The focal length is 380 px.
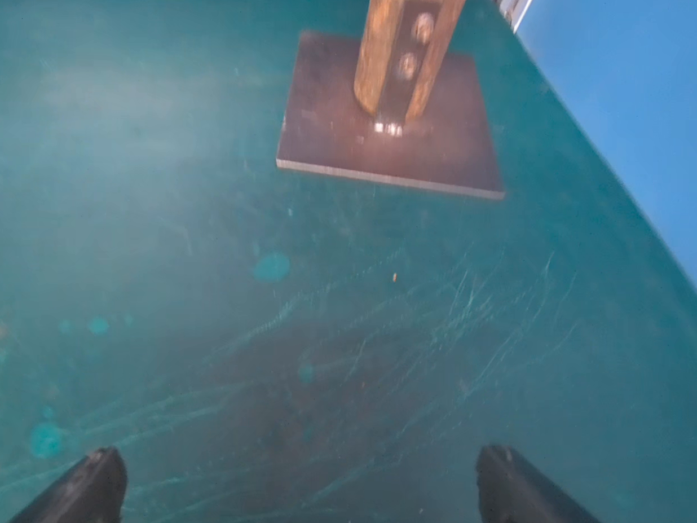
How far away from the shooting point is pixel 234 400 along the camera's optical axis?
0.16m

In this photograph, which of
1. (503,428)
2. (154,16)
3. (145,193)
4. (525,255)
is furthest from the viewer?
(154,16)

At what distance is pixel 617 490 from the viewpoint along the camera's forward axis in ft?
0.60

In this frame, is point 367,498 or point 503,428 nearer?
point 367,498

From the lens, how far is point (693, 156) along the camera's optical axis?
0.28 m

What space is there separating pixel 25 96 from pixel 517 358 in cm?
33.6

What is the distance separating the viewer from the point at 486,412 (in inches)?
7.32

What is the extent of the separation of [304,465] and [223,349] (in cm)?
5.9

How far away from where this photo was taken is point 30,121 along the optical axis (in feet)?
0.71

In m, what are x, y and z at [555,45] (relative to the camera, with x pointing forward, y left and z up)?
(0.380, -0.184, 0.183)

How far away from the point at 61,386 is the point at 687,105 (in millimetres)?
398

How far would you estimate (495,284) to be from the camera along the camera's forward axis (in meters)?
0.23

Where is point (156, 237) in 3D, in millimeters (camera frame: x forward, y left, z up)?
(193, 105, 12)

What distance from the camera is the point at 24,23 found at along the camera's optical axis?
0.26 m

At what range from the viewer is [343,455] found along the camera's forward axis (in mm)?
161

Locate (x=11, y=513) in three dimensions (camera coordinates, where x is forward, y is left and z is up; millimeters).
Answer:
(122, 124, -87)

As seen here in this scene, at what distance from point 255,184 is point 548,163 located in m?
0.21

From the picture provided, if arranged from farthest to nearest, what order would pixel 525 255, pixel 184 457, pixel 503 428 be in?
pixel 525 255, pixel 503 428, pixel 184 457

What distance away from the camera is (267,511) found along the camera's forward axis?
144mm

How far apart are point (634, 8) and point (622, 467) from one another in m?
0.31

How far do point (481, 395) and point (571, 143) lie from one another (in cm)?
21.0

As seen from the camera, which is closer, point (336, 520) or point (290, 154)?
point (336, 520)

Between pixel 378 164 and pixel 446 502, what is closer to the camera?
pixel 446 502
